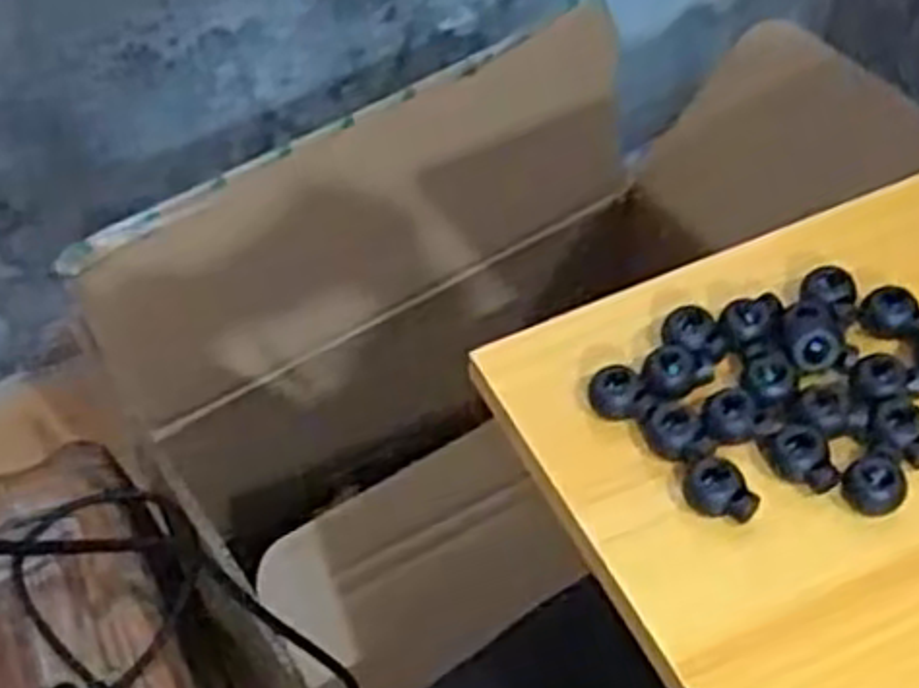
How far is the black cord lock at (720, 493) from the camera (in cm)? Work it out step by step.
Edge pixels: (683, 495), (758, 496)
True size ≈ 2.2 cm
Size in the image = √((758 − 683)² + (496 − 495)²) = 75 px
Focal length ≈ 1220 px
Depth = focal length × true size / size in the image = 1220 × 2.2 / 75 = 35.8 cm
